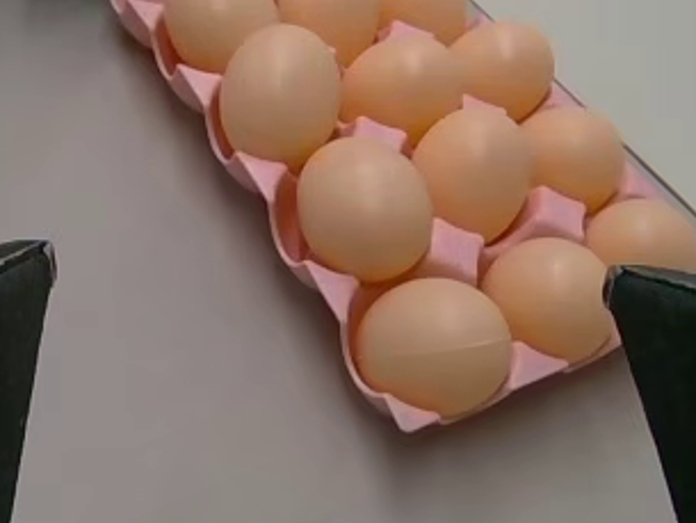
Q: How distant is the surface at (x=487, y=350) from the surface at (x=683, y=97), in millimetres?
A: Around 250 mm, point to point.
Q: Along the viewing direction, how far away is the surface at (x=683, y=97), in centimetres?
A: I'd say 44.0 cm.
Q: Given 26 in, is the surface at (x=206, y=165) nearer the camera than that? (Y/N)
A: Y
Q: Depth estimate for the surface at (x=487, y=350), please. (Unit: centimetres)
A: The depth is 24.7 cm.
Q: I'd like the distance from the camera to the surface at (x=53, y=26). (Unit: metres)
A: Somewhere near 0.361 m.
